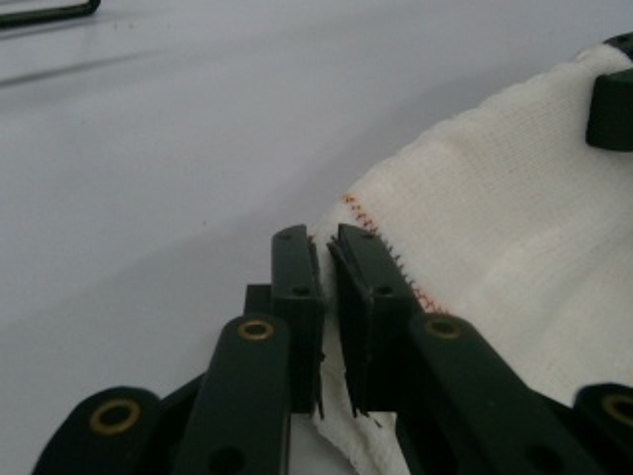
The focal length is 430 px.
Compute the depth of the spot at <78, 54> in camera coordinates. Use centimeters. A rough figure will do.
14 cm.
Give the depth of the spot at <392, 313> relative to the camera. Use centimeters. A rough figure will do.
7 cm.
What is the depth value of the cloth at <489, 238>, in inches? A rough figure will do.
5 in.
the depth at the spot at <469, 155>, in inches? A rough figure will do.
5 in.
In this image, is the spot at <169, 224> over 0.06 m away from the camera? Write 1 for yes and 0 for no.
1
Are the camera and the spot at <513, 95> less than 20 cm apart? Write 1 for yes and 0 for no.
1
